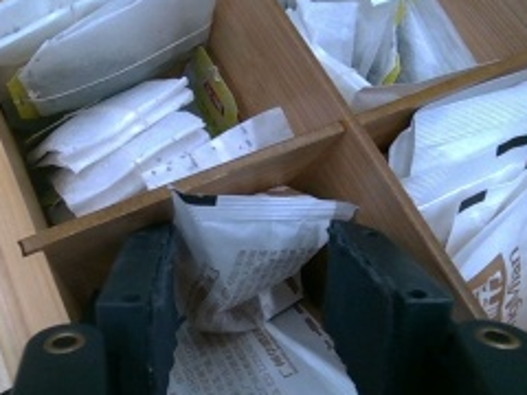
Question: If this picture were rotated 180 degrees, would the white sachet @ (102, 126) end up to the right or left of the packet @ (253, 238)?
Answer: right

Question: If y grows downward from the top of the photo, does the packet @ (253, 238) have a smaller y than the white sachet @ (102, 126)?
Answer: no

